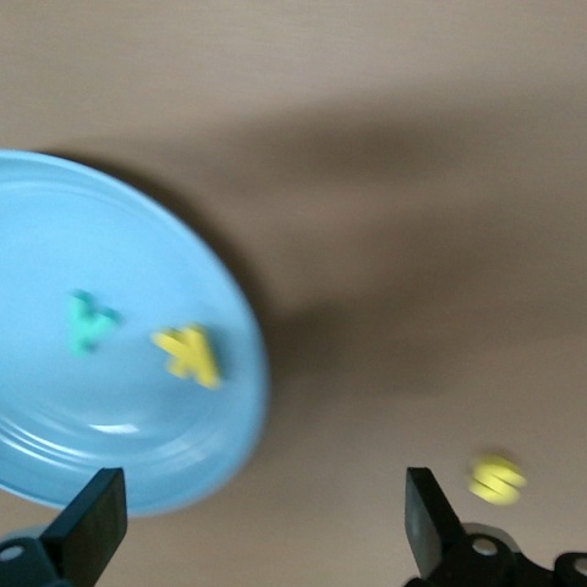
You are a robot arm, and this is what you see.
planar TCP move to the blue plate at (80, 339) (inches) = left by 4; up by 1
the blue plate ahead of fingertips along the gripper's pointing direction (inches) = 3
